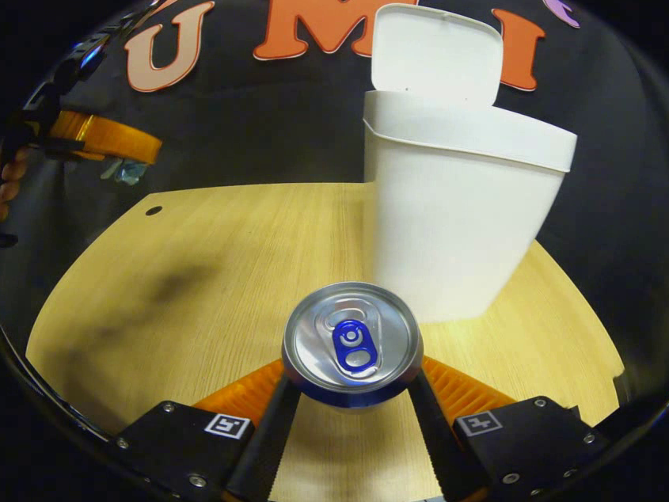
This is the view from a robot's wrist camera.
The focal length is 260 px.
Q: distance between the pop can at (351, 342) and the garbage bin at (450, 220) (inches)? Roughly is fine. Write numbers in words.
five inches
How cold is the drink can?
I can't tell the can's temperature from a photo.
Check which of the garbage bin at (450, 220) and point (290, 396) is farther from the camera.
the garbage bin at (450, 220)
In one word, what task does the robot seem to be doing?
Tidying
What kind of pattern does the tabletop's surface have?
Light wood grain
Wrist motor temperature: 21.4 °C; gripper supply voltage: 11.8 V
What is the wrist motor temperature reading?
21.4 °C
